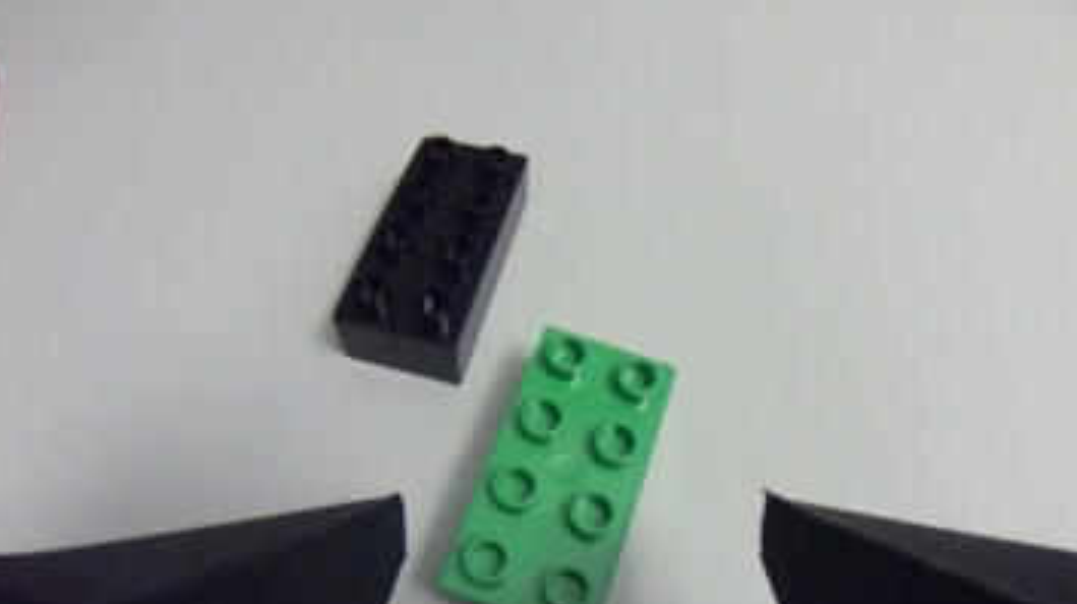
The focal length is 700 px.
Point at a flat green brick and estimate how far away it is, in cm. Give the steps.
Position in the image: (562, 483)
Endpoints: (487, 459), (635, 508)
Span in the image = √((635 − 487)² + (508 − 459)²) = 156 px
Actual span ≈ 3.1 cm
Depth = focal length × actual span / span in the image = 700 × 3.1 / 156 = 13.9 cm
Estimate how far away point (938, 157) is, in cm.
23.5
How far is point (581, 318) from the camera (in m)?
0.181
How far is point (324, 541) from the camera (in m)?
0.084
